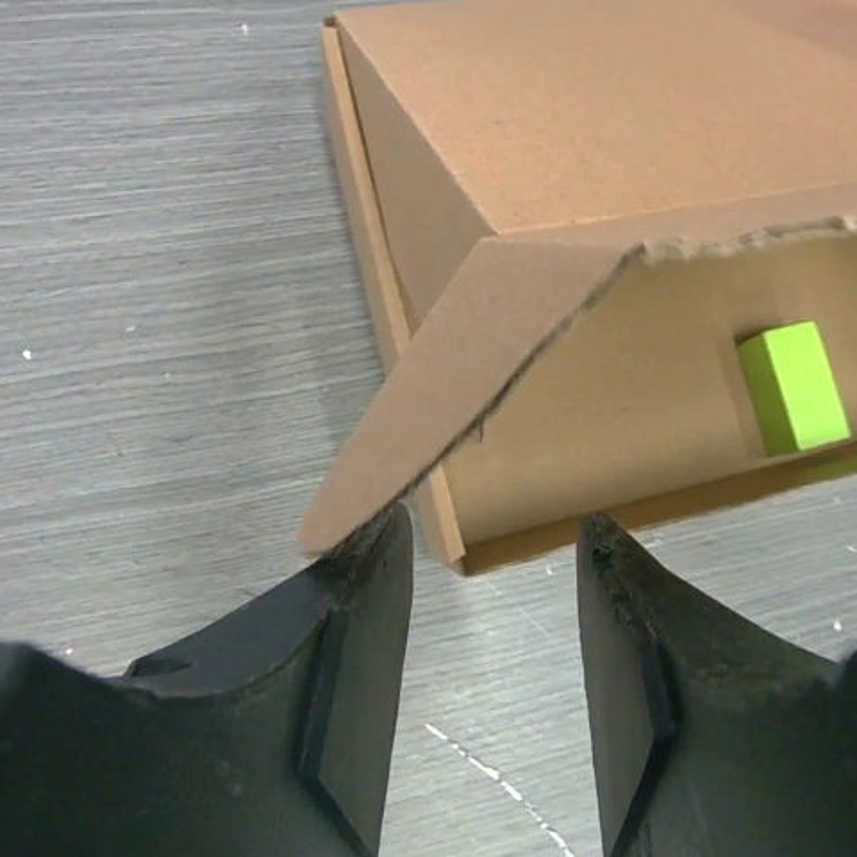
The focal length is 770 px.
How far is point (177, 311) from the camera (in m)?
0.29
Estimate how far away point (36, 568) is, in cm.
26.9
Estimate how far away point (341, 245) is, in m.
0.31
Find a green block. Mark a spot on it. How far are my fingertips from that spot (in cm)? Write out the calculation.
Where the fingertips would meet: pixel (490, 526), depth: about 14.9 cm
Green block: pixel (784, 361), depth: about 30.8 cm
Forward = object depth - fingertip depth = 30.8 - 14.9 = 15.9 cm
Right of the fingertips: about 11.5 cm
Down from the fingertips: about -4.7 cm
Distance = sqrt(forward^2 + right^2 + down^2) = sqrt(15.9^2 + 11.5^2 + (-4.7)^2) = 20.2 cm
